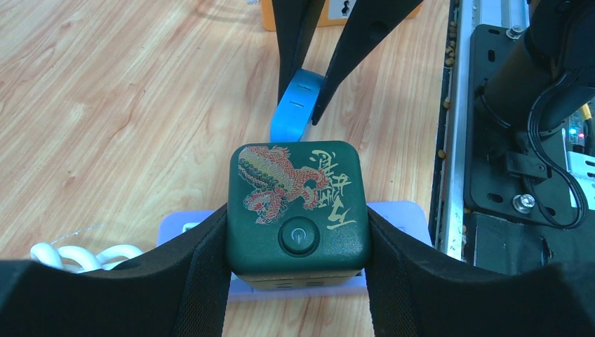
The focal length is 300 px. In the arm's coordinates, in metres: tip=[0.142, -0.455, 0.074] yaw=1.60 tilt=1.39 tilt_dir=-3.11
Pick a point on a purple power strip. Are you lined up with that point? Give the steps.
Purple power strip: at (403, 214)
Spot straight below the gripper: (301, 209)
Gap right in the picture ≈ 0.060 m
Gap up in the picture ≈ 0.009 m
Picture right, in the arm's axes = (cos(yaw), sin(yaw)) = (cos(1.60), sin(1.60)) = (-0.029, 1.000)
Picture up, in the arm's axes = (-sin(yaw), cos(yaw)) = (-1.000, -0.029)
Move = gap right * picture right + gap up * picture up = 0.060 * (-0.029, 1.000) + 0.009 * (-1.000, -0.029) = (-0.011, 0.060) m
New position = tip + move = (0.142, -0.455) + (-0.011, 0.060) = (0.131, -0.395) m
Length of the move = sqrt((-0.011)^2 + 0.060^2) = 0.061 m
Lined up (within 0.02 m)? 0.061 >= 0.02, so no
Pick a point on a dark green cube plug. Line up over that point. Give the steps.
Dark green cube plug: at (300, 246)
Spot straight below the gripper: (301, 209)
Gap right in the picture ≈ 0.000 m
Gap up in the picture ≈ -0.027 m
Picture right, in the arm's axes = (cos(yaw), sin(yaw)) = (cos(1.60), sin(1.60)) = (-0.029, 1.000)
Picture up, in the arm's axes = (-sin(yaw), cos(yaw)) = (-1.000, -0.029)
Move = gap right * picture right + gap up * picture up = 0.000 * (-0.029, 1.000) + (-0.027) * (-1.000, -0.029) = (0.027, 0.001) m
New position = tip + move = (0.142, -0.455) + (0.027, 0.001) = (0.169, -0.454) m
Length of the move = sqrt(0.027^2 + 0.001^2) = 0.027 m
Already lined up (within 0.02 m)? 0.027 >= 0.02, so no
